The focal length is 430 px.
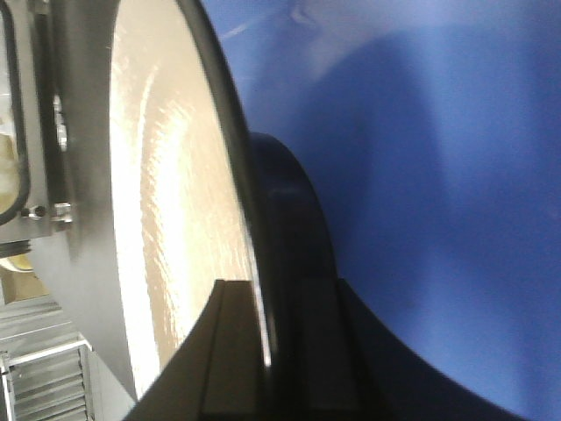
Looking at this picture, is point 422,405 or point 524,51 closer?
point 422,405

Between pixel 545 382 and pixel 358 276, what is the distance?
0.236 feet

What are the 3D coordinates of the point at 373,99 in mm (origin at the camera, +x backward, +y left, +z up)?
(-157, -34, 35)

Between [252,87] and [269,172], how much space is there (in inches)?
2.92

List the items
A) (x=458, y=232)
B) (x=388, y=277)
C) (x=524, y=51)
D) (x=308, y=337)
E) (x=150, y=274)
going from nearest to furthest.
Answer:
1. (x=308, y=337)
2. (x=524, y=51)
3. (x=458, y=232)
4. (x=388, y=277)
5. (x=150, y=274)

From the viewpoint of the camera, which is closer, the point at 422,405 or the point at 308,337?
the point at 422,405

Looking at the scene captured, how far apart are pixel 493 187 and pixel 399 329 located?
0.212 feet

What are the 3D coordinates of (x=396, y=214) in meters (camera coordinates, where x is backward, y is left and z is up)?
(-0.155, -0.041, -0.006)

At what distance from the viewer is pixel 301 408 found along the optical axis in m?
0.073

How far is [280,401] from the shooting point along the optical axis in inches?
2.92

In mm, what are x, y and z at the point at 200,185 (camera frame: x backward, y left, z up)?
(-181, 33, 5)

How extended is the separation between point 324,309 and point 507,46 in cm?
8.4

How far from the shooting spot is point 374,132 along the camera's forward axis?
0.520ft

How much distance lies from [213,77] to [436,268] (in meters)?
0.095

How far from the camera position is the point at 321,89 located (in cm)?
17.9

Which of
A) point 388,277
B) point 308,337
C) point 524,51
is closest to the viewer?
point 308,337

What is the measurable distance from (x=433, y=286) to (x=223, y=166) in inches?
3.26

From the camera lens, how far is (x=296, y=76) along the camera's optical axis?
19.0 centimetres

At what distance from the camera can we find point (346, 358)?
0.081m

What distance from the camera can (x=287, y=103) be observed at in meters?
0.199

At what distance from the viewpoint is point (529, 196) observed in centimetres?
11.6

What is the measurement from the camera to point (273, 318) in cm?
8.0

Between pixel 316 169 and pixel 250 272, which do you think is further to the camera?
pixel 316 169
